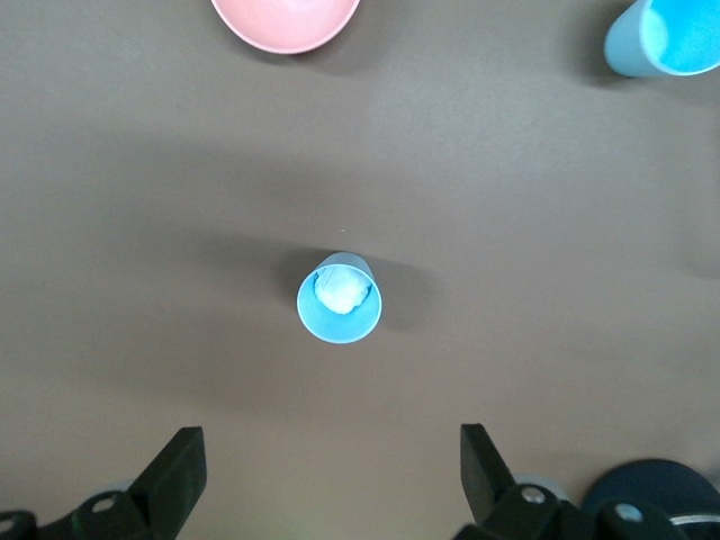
1. Under 90 cm from my fingertips to the pink bowl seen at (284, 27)? Return JSON.
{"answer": true}
2. Compared with the jaws, is the cup seen at (331, 326) on the left or the right? Return JSON.
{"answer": "left"}
3. How far in the gripper's pointing direction does the cup seen at (331, 326) lie beyond the fingertips, in cm? Round it. Return JSON.
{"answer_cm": 27}
